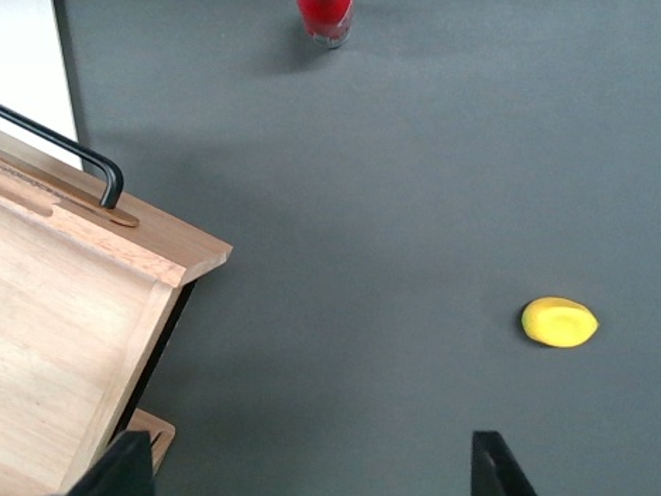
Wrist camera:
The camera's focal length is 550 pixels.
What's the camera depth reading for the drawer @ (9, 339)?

Roughly 45.2 centimeters.

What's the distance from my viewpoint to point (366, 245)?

Roughly 64.6 centimeters.

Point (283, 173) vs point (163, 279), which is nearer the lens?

Point (163, 279).

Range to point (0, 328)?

Roughly 45.1 centimeters.

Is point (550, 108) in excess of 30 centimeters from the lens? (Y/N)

Y.

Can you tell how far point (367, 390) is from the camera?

Roughly 67.4 centimeters.

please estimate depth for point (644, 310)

Roughly 65.1 centimeters.

